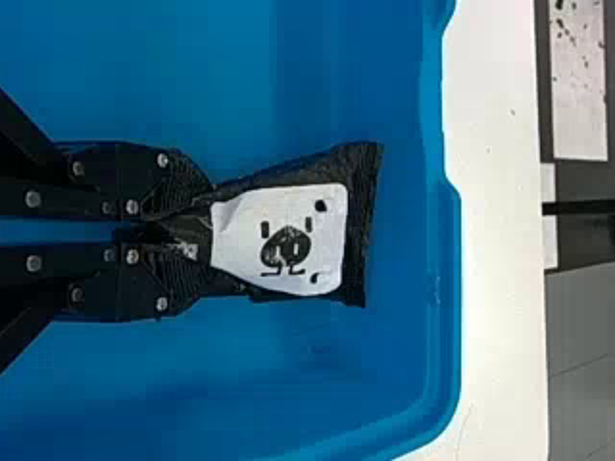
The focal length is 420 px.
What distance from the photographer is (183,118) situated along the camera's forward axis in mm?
221

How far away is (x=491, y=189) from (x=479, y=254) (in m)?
0.052

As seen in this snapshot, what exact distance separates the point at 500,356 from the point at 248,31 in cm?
28.9

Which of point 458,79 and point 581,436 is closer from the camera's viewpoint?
point 458,79

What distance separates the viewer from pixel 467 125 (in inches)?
11.72

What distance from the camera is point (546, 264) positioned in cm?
150.2

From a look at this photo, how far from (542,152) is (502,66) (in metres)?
1.392

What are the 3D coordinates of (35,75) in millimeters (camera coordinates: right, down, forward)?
(-119, -68, 194)

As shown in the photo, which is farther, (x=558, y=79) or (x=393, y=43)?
(x=558, y=79)

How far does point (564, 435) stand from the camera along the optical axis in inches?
60.15

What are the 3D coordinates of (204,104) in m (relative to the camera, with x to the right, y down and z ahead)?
(-0.054, -0.067, 0.226)

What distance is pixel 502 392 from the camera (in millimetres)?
314

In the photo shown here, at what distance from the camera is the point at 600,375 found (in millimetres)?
1627

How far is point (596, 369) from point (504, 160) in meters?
1.785

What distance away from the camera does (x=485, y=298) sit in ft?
0.998

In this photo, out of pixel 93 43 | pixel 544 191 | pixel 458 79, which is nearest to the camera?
pixel 93 43

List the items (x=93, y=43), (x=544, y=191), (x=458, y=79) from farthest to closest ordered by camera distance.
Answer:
(x=544, y=191) → (x=458, y=79) → (x=93, y=43)

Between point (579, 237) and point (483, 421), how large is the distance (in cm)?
162.1

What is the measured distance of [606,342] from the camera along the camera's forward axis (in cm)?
164.5

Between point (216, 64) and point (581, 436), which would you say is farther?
point (581, 436)

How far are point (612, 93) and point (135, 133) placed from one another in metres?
2.108

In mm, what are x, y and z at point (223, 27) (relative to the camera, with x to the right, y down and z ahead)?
(-45, -111, 231)

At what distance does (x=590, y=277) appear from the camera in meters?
1.604
